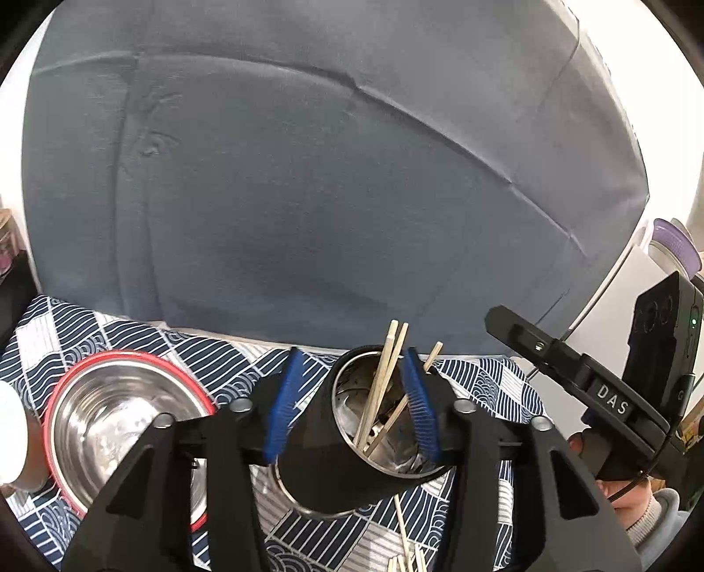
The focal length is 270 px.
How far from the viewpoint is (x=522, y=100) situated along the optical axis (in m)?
0.20

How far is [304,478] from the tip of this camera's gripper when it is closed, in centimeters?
12.1

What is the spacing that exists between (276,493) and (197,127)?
13.43 inches

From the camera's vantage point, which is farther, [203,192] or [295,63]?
[203,192]

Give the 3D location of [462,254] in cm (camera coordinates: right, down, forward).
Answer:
(14.1, -4.1, 31.9)

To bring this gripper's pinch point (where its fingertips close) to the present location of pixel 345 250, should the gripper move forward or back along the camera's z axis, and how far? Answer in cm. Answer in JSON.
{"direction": "forward", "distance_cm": 15.0}

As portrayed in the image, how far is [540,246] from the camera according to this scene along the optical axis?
0.35 m

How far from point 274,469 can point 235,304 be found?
0.19 m

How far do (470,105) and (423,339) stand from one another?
34.6 centimetres

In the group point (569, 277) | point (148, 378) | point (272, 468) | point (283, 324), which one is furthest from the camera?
point (569, 277)

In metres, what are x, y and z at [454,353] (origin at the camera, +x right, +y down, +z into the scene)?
(0.202, 0.128, 0.486)

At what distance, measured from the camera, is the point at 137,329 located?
0.26m

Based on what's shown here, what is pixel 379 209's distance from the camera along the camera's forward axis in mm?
257

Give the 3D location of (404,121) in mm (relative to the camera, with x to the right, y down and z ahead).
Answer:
(48, -145, 203)

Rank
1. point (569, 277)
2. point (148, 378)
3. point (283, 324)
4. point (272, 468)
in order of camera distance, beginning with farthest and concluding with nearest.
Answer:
1. point (569, 277)
2. point (283, 324)
3. point (272, 468)
4. point (148, 378)

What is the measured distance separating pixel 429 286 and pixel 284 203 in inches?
8.33

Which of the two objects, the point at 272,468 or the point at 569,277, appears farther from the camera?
the point at 569,277

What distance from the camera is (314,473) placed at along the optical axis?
15.3cm

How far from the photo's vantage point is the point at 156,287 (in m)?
0.25

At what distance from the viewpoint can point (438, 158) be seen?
231mm

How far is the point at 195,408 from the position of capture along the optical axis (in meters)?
0.19

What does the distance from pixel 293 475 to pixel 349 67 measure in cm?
33.5

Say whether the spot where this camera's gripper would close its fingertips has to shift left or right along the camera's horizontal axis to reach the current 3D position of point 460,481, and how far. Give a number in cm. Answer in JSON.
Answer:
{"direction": "right", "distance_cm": 2.6}

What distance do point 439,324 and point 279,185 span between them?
31.4cm

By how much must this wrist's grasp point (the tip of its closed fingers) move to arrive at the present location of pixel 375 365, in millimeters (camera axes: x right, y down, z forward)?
(19, 25, 68)

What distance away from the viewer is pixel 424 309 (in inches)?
14.66

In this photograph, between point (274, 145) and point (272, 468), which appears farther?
point (272, 468)
